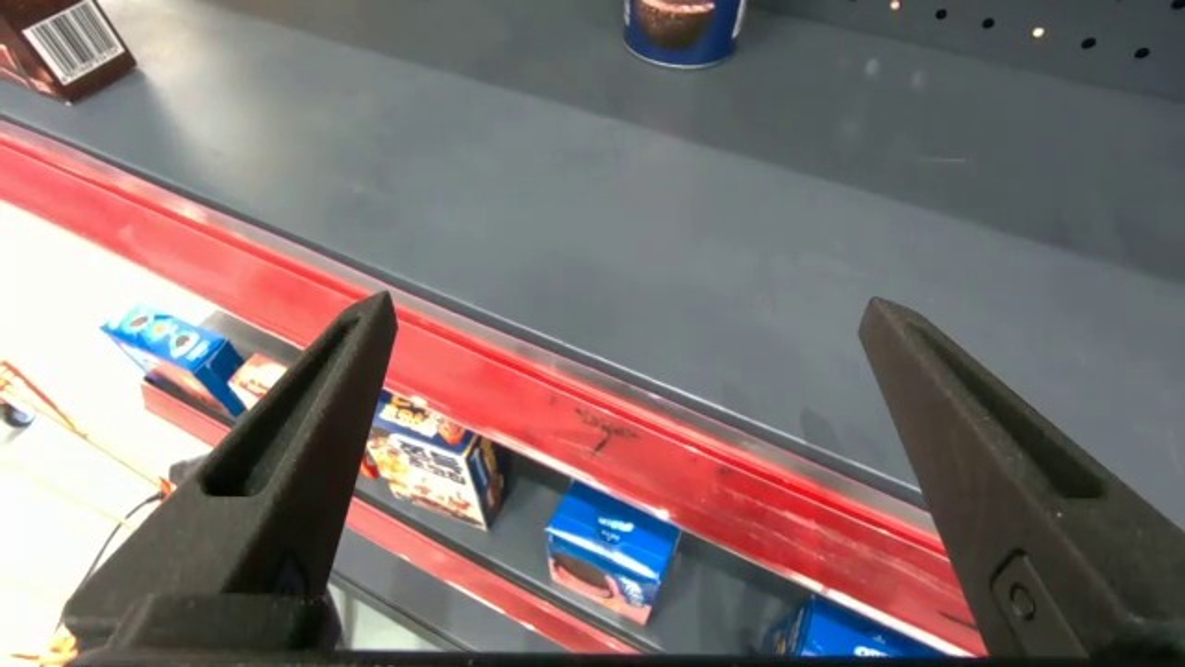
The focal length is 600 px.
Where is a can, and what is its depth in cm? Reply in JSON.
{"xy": [680, 30], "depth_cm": 34.4}
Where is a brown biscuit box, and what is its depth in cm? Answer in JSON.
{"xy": [63, 49], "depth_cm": 31.6}
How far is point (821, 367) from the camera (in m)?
0.237
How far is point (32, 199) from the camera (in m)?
0.333
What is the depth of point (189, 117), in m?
0.313
